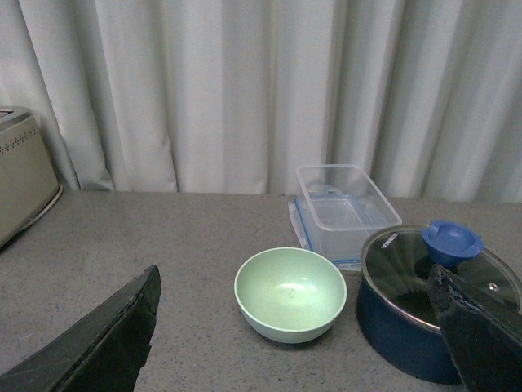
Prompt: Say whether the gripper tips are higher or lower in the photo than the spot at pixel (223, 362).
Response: higher

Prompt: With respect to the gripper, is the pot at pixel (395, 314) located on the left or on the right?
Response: right

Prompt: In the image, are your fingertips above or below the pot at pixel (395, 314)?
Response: above

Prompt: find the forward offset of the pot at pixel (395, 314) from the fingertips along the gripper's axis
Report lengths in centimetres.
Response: 14.9 cm

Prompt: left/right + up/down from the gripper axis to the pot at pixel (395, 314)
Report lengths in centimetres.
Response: right: 12.7 cm; down: 19.3 cm

